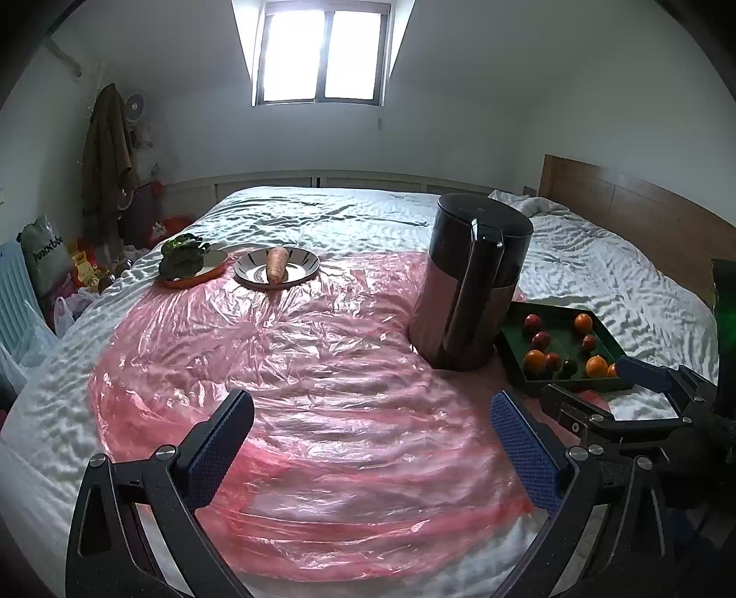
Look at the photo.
Estimate how far the spot at pixel (x=509, y=112) lies from the spot at pixel (x=524, y=206) in the physical scene. In m, please. Digits only. 1.21
At what distance from the camera does the spot at pixel (x=572, y=334) appear (m)? Digits only. 0.49
Which is more close to camera, the spot at pixel (x=403, y=111) or the spot at pixel (x=239, y=268)? spot at pixel (x=239, y=268)
how far is the spot at pixel (x=264, y=113) from the spot at pixel (x=261, y=142) in real life
In m, please. Digits only. 0.23
Tell me how far it is between the spot at pixel (x=572, y=334) and the spot at pixel (x=403, y=111). In m, please. Digits only. 1.92
Depth-wise, which is further back, the spot at pixel (x=509, y=112) or the spot at pixel (x=524, y=206)? spot at pixel (x=509, y=112)
